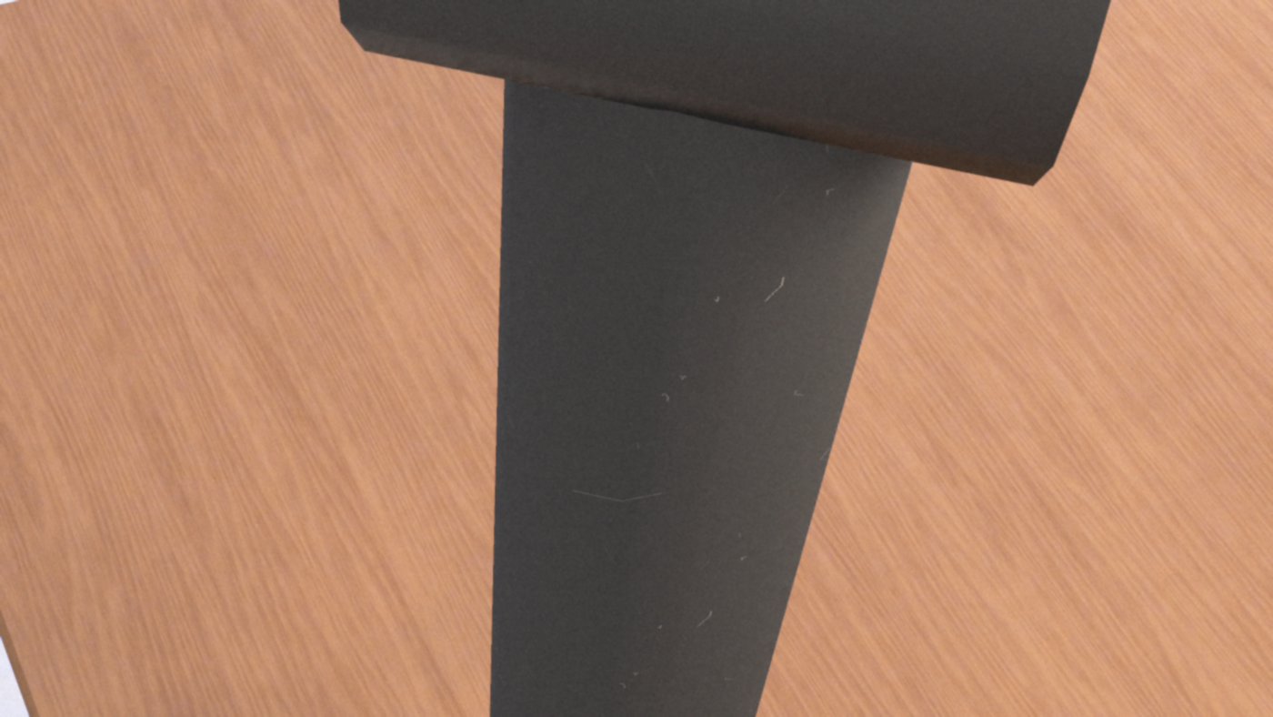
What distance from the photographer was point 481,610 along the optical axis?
105.2 centimetres

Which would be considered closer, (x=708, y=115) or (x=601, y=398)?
(x=708, y=115)

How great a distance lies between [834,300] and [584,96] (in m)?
0.076

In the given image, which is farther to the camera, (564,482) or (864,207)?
(564,482)

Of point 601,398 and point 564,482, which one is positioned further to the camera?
point 564,482

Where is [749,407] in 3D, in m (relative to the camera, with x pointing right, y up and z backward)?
(0.023, -0.010, -0.447)

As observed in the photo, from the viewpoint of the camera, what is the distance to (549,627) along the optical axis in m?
0.553

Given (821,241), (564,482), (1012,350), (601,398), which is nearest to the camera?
(821,241)

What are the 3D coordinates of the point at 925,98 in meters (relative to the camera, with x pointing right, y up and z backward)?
(0.043, 0.039, -0.333)

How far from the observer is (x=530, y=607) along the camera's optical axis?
21.84 inches

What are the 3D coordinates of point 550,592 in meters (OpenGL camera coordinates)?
(-0.021, -0.056, -0.536)

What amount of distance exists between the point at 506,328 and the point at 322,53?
0.859 meters

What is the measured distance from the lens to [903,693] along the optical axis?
1044 mm

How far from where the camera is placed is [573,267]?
0.418 m

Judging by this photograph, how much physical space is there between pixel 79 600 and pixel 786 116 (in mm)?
757

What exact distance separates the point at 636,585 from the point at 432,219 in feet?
2.380

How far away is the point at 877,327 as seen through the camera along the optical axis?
1.199m

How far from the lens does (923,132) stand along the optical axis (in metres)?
0.340

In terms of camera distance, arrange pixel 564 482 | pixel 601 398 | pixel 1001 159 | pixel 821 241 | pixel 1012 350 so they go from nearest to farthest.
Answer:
pixel 1001 159, pixel 821 241, pixel 601 398, pixel 564 482, pixel 1012 350

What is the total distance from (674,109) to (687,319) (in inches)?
2.52

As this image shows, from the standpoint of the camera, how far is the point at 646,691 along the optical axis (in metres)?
0.565

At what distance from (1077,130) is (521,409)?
895mm

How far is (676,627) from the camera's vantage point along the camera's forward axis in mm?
531
